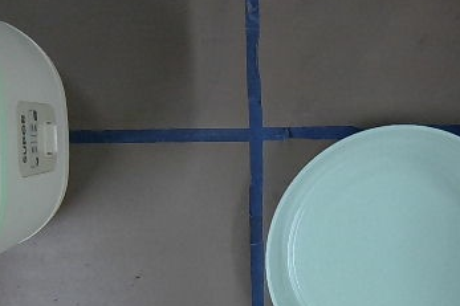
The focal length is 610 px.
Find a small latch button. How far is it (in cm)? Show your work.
Location: (40, 137)
Endpoints: (37, 103), (37, 174)
Apparent size = 174 − 103 = 71 px
Actual size ≈ 4.3 cm
Distance from the camera = focal length × actual size ÷ apparent size = 610 × 4.3 ÷ 71 = 36.9 cm
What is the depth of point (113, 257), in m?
0.484
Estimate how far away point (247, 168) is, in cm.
47.5
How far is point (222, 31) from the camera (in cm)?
45.8
